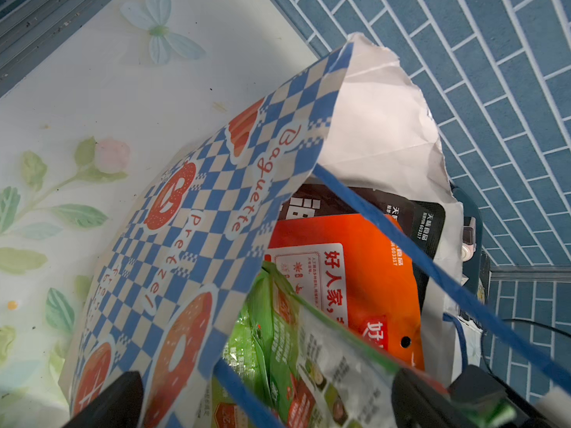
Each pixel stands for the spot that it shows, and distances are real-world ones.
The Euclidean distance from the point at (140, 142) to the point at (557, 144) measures 759 millimeters.
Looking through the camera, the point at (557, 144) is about 557 millimeters away.
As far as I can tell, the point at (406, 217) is 237 millimeters from the camera.
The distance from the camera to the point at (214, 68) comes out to 426 millimeters.
